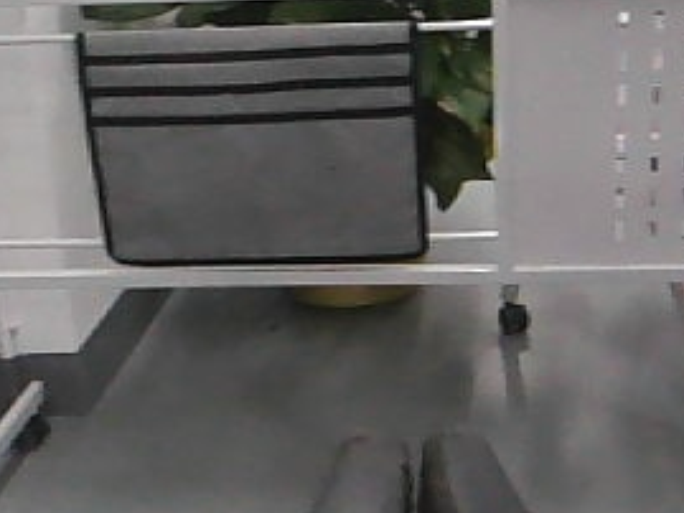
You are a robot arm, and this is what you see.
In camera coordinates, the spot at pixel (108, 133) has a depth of 5.0 feet.
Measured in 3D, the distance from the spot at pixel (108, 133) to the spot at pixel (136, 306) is 2.8 feet.
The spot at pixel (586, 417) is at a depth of 6.5 feet.
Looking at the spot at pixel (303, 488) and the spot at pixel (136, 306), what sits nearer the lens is the spot at pixel (303, 488).
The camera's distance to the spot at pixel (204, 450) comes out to 6.5 feet.
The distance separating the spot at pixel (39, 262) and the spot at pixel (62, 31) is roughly 1.2 feet.
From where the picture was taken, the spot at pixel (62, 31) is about 6.1 feet away.
